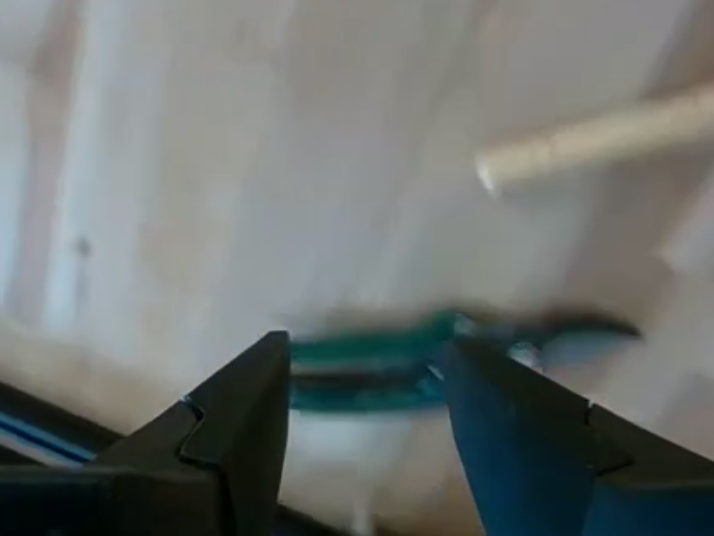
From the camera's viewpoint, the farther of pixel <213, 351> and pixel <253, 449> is pixel <213, 351>.
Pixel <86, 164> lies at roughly 10 inches from the camera.
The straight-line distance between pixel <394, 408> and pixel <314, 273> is 3 inches.
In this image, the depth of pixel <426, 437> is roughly 11 inches.
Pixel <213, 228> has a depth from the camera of 10 inches.
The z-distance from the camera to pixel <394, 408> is 11 inches.
